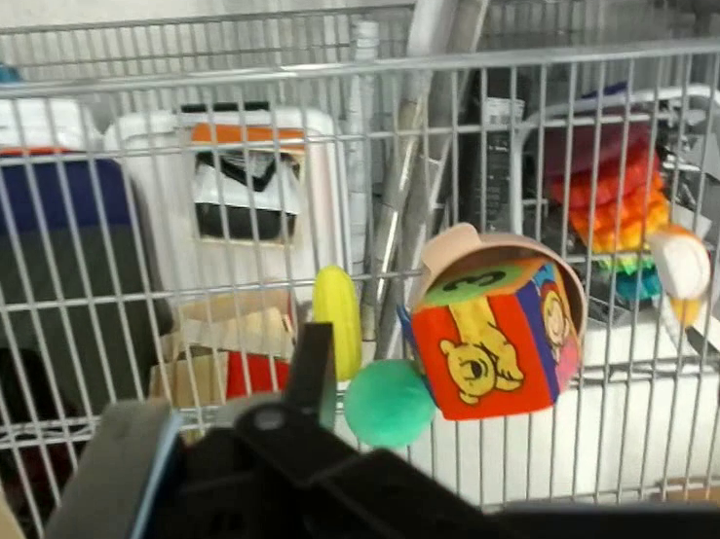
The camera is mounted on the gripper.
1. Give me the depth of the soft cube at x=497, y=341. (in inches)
Maybe 16.5 in.
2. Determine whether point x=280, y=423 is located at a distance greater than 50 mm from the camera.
yes
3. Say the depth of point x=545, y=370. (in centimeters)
Roughly 41.1 cm.
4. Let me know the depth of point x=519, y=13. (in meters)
The depth is 1.101 m.
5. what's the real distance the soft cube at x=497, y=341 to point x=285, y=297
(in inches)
It's about 20.7 in.
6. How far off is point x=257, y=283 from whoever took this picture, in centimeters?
Its depth is about 83.7 cm.
